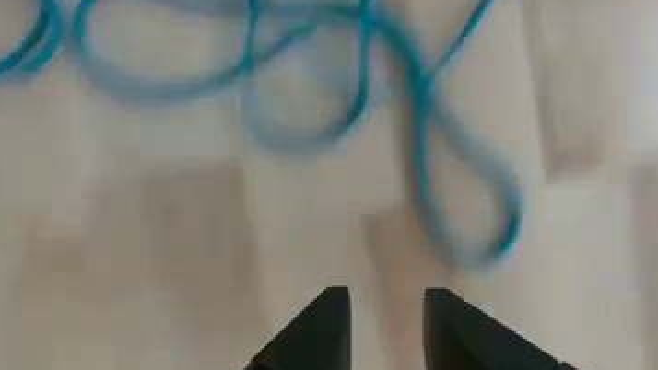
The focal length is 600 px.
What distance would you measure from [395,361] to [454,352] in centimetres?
8.6

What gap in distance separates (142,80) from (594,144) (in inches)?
5.10

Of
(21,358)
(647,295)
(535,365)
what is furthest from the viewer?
(647,295)

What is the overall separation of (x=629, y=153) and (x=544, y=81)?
0.034 metres

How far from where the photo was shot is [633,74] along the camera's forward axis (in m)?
0.178

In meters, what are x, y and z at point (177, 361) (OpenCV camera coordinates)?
(-0.041, 0.048, 0.162)

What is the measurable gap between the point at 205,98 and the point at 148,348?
0.069 metres

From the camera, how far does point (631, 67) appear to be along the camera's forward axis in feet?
0.586

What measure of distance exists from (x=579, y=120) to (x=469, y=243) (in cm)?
4.9

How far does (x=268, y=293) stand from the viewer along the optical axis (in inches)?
6.49

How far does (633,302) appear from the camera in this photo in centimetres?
17.8

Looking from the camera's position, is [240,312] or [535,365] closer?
[535,365]

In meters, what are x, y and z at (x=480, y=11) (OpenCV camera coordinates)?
(0.043, -0.049, 0.172)

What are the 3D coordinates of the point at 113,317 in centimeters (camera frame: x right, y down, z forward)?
(-5.7, 3.6, 16.0)

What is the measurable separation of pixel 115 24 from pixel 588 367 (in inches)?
6.55

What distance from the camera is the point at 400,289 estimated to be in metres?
0.169

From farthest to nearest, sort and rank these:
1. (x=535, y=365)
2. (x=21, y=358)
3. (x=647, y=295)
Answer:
1. (x=647, y=295)
2. (x=21, y=358)
3. (x=535, y=365)

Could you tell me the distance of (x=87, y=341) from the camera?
0.522ft

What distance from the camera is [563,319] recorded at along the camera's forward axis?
0.175 metres

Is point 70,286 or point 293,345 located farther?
point 70,286

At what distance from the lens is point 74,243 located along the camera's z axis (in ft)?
0.521

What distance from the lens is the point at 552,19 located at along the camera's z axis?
0.575 feet

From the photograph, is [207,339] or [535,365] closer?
[535,365]
